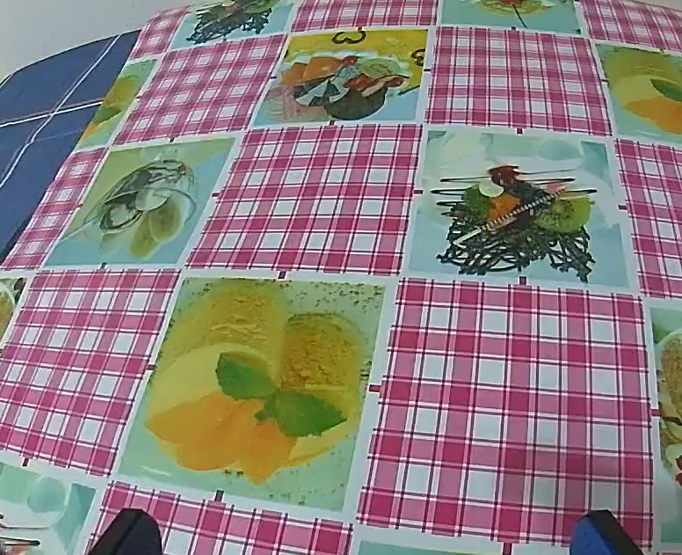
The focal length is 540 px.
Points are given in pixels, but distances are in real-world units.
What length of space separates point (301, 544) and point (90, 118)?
1.378ft

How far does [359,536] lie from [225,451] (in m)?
0.07

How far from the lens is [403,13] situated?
41.5 cm

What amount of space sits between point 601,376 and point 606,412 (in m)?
0.02

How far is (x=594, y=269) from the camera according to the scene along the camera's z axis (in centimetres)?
25.1

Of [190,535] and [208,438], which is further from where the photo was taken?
[208,438]

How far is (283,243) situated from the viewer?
0.980 ft

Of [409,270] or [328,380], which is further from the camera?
[409,270]

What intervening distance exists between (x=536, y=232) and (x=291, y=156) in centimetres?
16.1

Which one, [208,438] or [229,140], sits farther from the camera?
[229,140]

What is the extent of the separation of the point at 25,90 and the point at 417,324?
585mm

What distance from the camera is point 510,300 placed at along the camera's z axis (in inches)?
9.80

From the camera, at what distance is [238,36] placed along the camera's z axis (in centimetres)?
44.5

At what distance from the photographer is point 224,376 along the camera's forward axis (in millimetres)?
252

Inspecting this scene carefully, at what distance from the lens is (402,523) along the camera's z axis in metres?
0.19

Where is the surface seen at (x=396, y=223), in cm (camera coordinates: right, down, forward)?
(3.0, -2.9, 29.2)

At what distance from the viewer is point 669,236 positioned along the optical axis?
0.841 ft

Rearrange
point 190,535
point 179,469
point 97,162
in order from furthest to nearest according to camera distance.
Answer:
point 97,162 > point 179,469 > point 190,535

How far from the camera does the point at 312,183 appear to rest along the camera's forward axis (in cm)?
32.5

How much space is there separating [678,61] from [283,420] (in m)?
0.39

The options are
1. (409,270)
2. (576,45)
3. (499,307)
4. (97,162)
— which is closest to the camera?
(499,307)

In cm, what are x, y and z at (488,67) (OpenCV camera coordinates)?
(10.3, -15.5, 36.2)

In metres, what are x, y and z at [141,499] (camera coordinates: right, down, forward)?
(-0.093, 0.098, 0.219)
